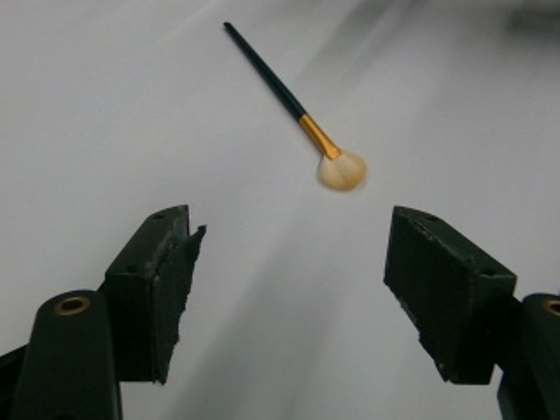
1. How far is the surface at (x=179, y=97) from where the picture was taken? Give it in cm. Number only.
23.9
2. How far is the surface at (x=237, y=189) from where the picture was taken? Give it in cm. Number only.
20.6
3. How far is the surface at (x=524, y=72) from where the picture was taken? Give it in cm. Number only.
29.0
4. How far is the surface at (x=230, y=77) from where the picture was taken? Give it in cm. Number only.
25.3
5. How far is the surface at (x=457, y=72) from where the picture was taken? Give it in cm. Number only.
28.2
